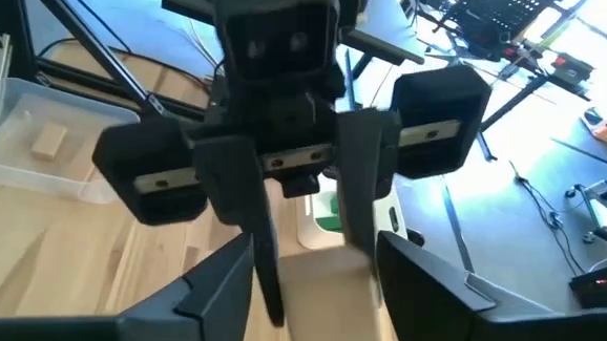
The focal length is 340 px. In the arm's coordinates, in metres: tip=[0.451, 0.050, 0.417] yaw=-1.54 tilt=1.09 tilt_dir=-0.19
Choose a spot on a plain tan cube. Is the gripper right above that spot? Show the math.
Plain tan cube: pixel (327, 282)
Where the gripper would land: (299, 264)
Offset right in the image ≈ 0.008 m
Offset up in the image ≈ -0.007 m
Image right, in the arm's axes = (cos(yaw), sin(yaw)) = (cos(-1.54), sin(-1.54)) = (0.031, -1.000)
Image up, in the arm's axes = (-sin(yaw), cos(yaw)) = (1.000, 0.031)
Move = offset right × image right + offset up × image up = 0.008 × (0.031, -1.000) + (-0.007) × (1.000, 0.031) = (-0.007, -0.008) m
Goal = tip + move = (0.451, 0.050) + (-0.007, -0.008) = (0.444, 0.042) m
Length of the move = √((-0.007)² + (-0.008)²) = 0.011 m
Lined up (within 0.02 m)? 0.011 < 0.02, so yes
